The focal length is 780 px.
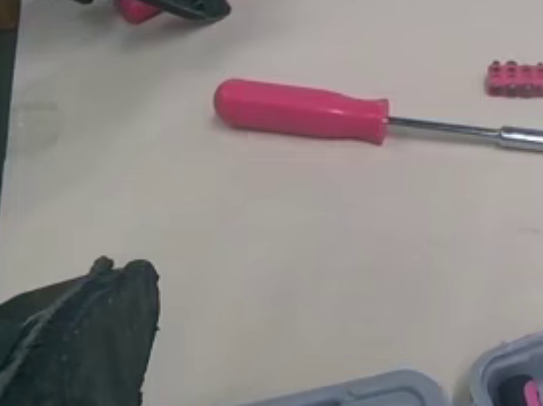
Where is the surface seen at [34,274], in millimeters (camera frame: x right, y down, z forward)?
(-96, 30, 333)

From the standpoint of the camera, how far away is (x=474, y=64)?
0.40m

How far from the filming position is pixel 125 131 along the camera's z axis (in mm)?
392

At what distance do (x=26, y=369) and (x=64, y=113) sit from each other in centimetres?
35.7

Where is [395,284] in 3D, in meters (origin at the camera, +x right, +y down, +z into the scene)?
(0.047, 0.031, 0.293)

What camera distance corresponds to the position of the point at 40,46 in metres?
0.46

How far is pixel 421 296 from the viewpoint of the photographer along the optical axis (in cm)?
28.6

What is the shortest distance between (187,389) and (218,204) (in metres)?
0.10

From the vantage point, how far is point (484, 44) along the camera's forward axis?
409 millimetres

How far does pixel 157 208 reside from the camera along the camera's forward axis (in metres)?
0.35

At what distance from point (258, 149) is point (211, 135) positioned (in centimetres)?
2.7

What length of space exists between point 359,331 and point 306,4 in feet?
0.80

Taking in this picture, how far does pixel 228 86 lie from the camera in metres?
0.38

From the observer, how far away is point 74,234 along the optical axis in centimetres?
34.6

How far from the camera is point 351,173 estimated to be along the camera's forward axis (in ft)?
1.14

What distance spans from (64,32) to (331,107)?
18.6cm

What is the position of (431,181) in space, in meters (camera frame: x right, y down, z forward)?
(0.069, -0.009, 0.336)

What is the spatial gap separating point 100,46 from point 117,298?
0.38 metres
